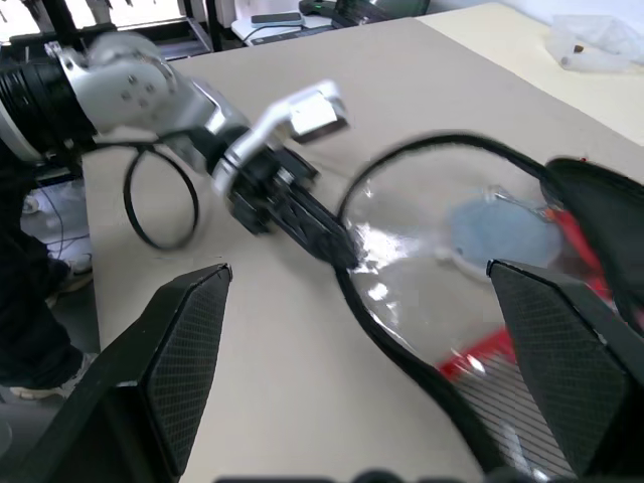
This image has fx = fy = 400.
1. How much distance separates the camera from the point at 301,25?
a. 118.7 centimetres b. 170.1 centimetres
a
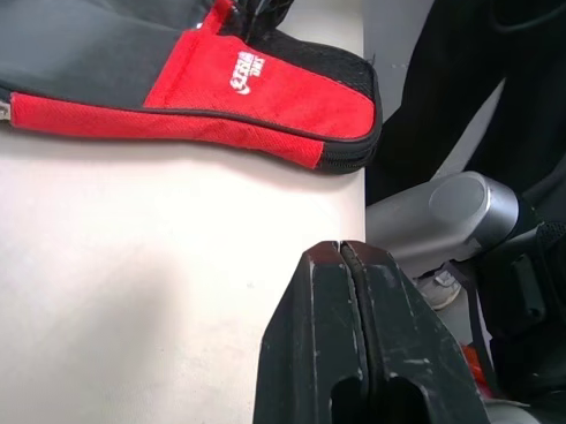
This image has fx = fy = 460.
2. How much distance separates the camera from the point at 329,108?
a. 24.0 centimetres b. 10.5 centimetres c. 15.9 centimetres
a
